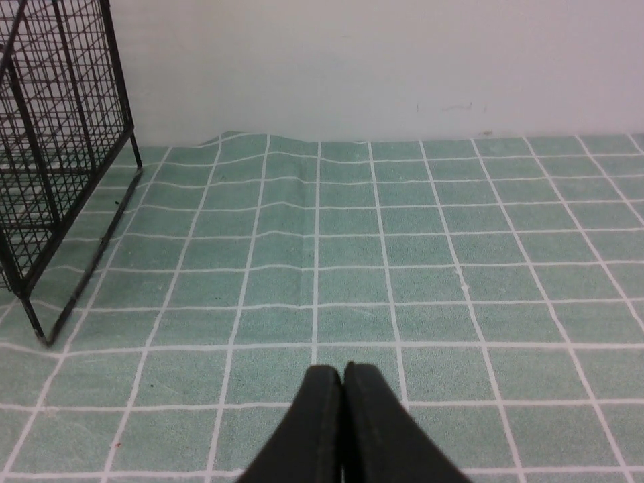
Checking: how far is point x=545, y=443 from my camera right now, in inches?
It's 11.7 inches away.

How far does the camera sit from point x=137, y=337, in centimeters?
Roughly 36.9 centimeters from the viewpoint.

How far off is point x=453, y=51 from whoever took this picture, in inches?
Around 21.5 inches.

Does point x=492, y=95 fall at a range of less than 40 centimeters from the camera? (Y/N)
N.

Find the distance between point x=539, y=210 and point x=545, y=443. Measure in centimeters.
It comes to 22.8 centimeters.

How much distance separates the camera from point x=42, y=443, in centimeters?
Around 30.7 centimeters.

